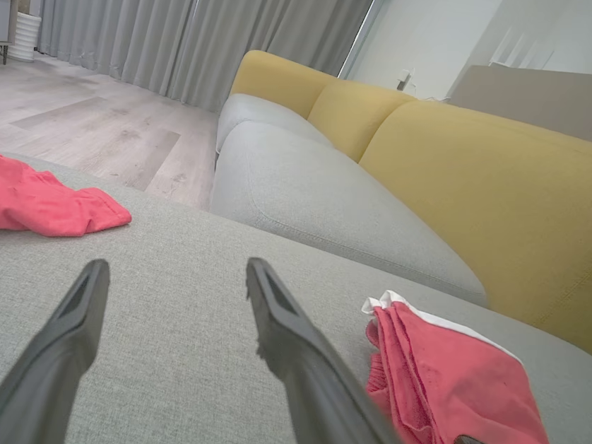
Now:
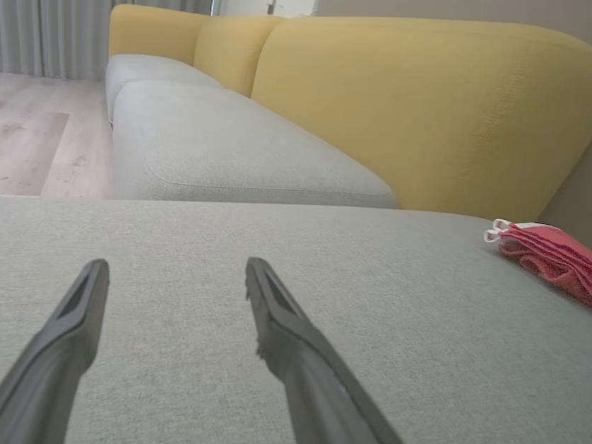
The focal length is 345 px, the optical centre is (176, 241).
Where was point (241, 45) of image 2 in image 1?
[363, 113]
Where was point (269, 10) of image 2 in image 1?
[399, 86]
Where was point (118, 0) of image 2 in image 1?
[253, 45]
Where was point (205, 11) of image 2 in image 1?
[333, 73]
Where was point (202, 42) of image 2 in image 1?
[322, 100]
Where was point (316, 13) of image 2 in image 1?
[448, 100]
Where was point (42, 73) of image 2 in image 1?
[165, 93]
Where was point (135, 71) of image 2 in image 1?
[254, 112]
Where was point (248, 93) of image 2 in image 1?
[357, 159]
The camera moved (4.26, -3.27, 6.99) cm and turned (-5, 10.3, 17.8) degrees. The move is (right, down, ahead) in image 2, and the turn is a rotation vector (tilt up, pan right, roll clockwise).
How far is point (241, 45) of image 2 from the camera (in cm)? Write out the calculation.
Same point in image 1: (363, 113)
Lens distortion: small
Without the rotation = (363, 113) rotated by (5, -10.3, -17.8) degrees = (246, 47)
Shift in x = 246 - 241 = 5 px, too small to triangulate
Depth by eye: about 167.1 cm
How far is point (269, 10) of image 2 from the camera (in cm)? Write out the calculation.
Same point in image 1: (399, 86)
Lens distortion: too large to triangulate
Depth by eye: about 210.6 cm
